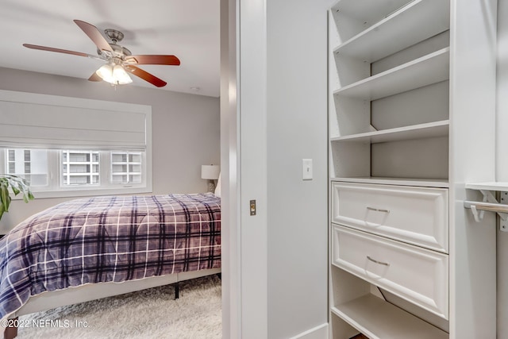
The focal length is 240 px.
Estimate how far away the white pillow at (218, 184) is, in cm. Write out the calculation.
Endpoints: (219, 173), (218, 197)
Real span ≈ 30.5 cm
Span in the image = sqrt((219 - 218)^2 + (197 - 173)^2) = 24 px
Distance = focal length * real span / span in the image = 240 * 30.5 / 24 = 305.0 cm
